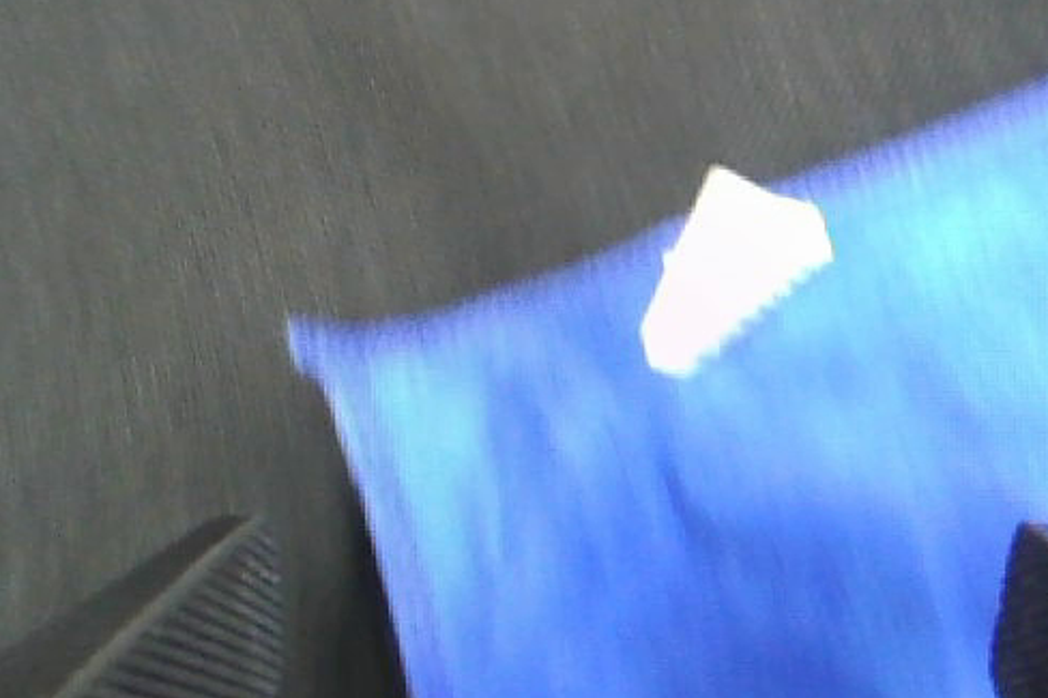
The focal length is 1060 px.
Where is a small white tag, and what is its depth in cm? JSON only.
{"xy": [731, 269], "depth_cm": 18.4}
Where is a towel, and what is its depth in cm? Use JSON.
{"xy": [673, 561], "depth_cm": 16.4}
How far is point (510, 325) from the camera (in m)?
0.183
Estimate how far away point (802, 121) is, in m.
0.193
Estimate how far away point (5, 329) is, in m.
0.189
